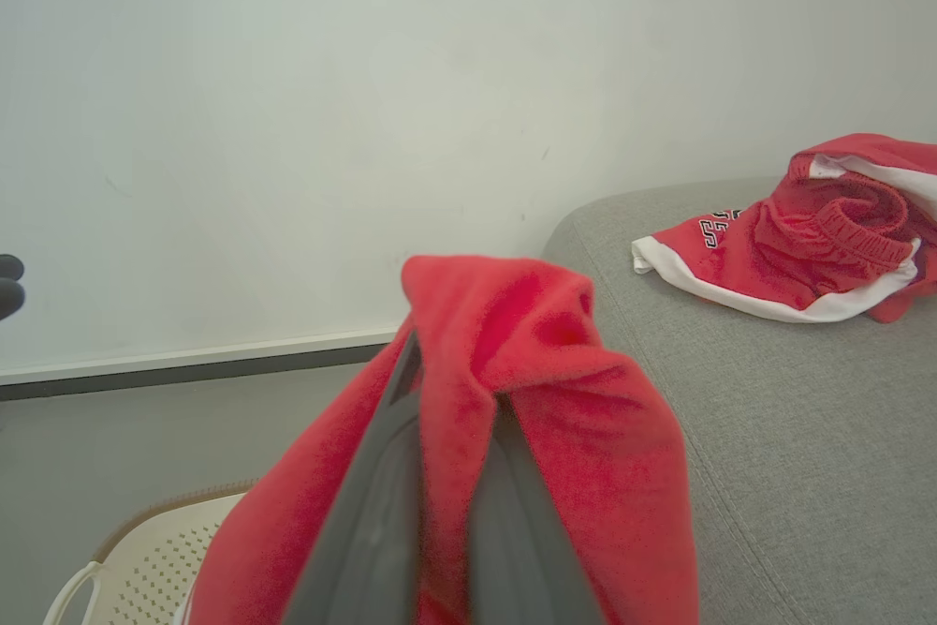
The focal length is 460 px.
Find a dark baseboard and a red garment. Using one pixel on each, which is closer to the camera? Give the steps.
Dark baseboard: pixel (317, 359), depth ≈ 82.8 cm
Red garment: pixel (879, 228), depth ≈ 30.5 cm
Comparison: 30.5 < 82.8
Answer: red garment
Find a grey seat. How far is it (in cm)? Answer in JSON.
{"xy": [871, 429], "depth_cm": 26.6}
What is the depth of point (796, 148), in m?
0.660
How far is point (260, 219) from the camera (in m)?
0.666
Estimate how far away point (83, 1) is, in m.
0.492
